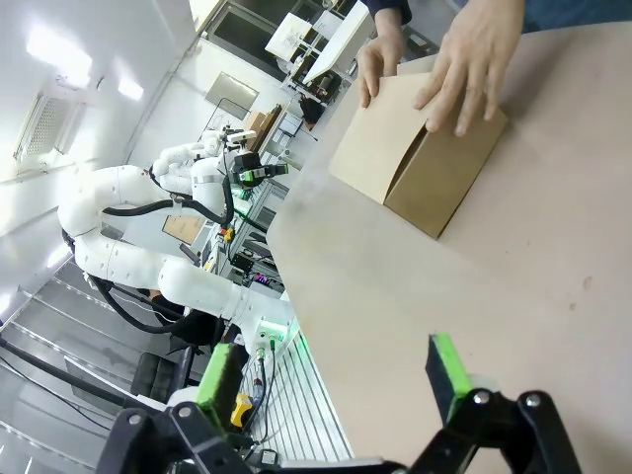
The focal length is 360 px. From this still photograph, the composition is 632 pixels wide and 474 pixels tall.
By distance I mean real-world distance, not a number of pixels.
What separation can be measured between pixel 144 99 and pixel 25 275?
3.047m

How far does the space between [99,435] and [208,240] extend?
2.424m

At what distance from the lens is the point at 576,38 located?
0.304 m

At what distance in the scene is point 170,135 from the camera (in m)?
5.568

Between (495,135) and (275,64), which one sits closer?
(495,135)

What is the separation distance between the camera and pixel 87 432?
2791 mm

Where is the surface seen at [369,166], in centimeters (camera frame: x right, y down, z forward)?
(6.7, -9.8, 43.7)

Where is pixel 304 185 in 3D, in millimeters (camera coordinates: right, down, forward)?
(-34, -170, 1010)

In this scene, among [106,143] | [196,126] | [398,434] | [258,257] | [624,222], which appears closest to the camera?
[624,222]

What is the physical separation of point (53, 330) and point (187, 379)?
2175 millimetres

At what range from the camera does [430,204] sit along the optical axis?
39.7 centimetres

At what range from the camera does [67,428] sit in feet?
8.730

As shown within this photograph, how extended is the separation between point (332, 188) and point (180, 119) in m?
5.664

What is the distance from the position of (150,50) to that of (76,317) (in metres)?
3.466

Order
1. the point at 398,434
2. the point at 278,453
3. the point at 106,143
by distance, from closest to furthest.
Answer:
1. the point at 398,434
2. the point at 278,453
3. the point at 106,143

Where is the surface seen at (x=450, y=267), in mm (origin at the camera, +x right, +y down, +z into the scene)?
(148, 25, 374)

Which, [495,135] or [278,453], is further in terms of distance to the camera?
[278,453]

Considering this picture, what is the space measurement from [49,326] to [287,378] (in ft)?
12.587

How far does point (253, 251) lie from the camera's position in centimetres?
258.3

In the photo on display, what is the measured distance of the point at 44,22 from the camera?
1.537 meters

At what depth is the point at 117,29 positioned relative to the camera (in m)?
2.571

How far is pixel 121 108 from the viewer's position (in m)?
3.921

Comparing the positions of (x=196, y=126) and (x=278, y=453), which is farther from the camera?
(x=196, y=126)
